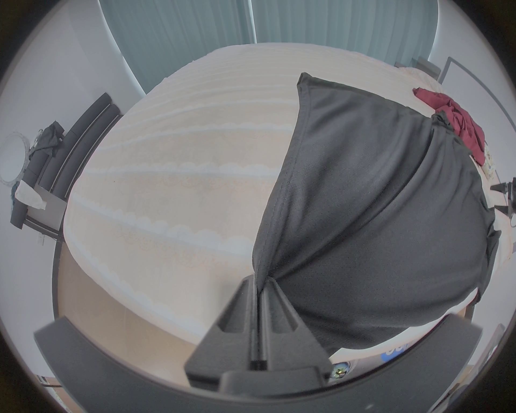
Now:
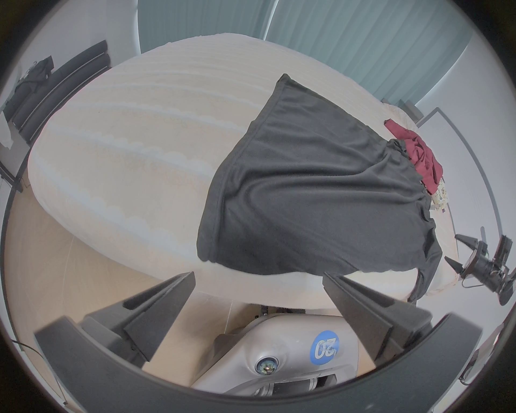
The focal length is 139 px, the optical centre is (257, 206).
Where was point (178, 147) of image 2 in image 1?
[208, 222]
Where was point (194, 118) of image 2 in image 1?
[214, 172]
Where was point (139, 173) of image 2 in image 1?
[174, 264]
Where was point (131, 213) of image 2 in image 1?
[180, 311]
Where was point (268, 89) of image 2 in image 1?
[287, 99]
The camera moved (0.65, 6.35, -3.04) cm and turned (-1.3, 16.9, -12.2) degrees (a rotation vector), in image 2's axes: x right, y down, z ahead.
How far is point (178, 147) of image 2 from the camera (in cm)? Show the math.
Match in image 1: (208, 222)
Lens distortion: too large to triangulate
Estimated depth ≈ 13.5 cm
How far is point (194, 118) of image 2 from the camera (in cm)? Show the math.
Match in image 1: (214, 172)
Lens distortion: too large to triangulate
Estimated depth ≈ 15.7 cm
